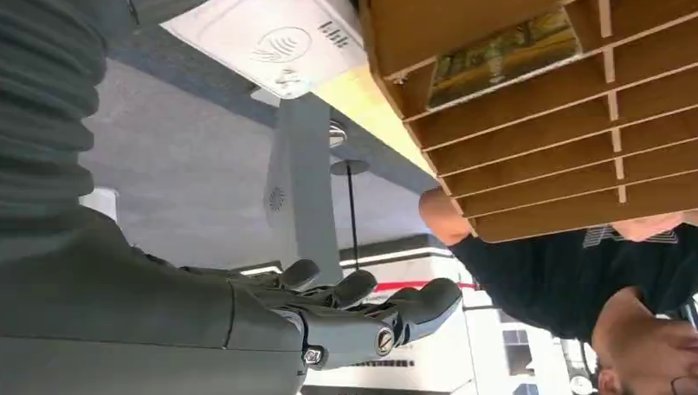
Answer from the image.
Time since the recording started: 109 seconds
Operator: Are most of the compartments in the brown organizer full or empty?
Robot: Mostly empty
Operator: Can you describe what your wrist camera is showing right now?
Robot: A dark robotic hand reaches in from the left, and the view looks rotated or upside down. A person in a dark T-shirt is near a brown divided organizer with a picture card in one of its compartments. A white device and a grey post are also visible, with a bright room in the background.
Operator: Is the sensor at 271,37 out past 4 inches from the camera?
Robot: Yes
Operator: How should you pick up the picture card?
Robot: Gently, by its edges, without bending it
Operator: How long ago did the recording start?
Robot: The recording started 109 seconds ago.
Operator: What's the spatial distance between the point at 539,123 and the sensor at 271,37? A rough figure will do. Reply in plain English.
Robot: roughly 6 inches
